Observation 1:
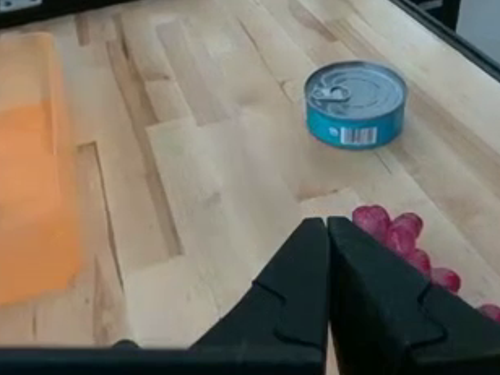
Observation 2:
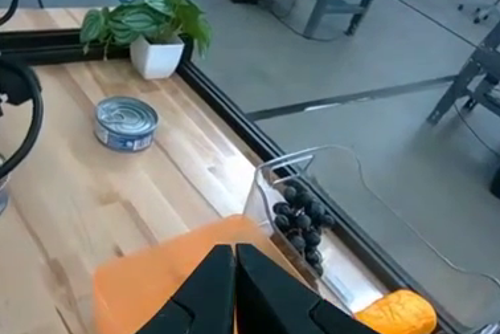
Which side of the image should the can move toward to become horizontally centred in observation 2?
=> right
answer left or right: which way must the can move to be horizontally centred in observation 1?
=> left
